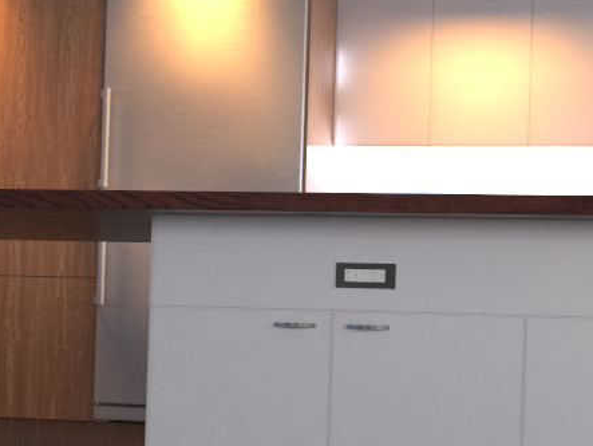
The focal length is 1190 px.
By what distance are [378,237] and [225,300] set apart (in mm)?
454

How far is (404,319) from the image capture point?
10.3ft

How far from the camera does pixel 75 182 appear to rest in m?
5.68

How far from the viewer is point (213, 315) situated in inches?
128

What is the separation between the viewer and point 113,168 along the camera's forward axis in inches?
220

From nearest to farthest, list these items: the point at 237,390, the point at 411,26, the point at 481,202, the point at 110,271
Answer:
the point at 481,202, the point at 237,390, the point at 110,271, the point at 411,26

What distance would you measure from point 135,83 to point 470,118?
1605mm

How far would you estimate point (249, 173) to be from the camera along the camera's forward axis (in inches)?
214

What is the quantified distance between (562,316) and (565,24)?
9.96ft

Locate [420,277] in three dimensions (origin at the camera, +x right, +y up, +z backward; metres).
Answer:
(0.33, -0.15, -3.14)

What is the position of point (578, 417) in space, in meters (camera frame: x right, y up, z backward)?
(0.73, -0.50, -3.00)

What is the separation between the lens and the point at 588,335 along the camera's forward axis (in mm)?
3018

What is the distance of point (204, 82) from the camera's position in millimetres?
5507

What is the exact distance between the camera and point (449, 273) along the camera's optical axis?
3119 mm

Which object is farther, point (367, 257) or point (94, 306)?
point (94, 306)

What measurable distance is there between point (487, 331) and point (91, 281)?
9.59ft

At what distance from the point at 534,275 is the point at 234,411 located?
89cm

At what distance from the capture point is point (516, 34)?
5816mm

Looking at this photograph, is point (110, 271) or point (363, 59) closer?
point (110, 271)

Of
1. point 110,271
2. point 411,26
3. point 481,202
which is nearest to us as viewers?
point 481,202

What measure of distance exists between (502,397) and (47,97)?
3.36 metres

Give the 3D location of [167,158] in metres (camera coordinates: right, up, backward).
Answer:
(-0.58, 0.29, -5.52)

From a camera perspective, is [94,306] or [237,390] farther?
[94,306]
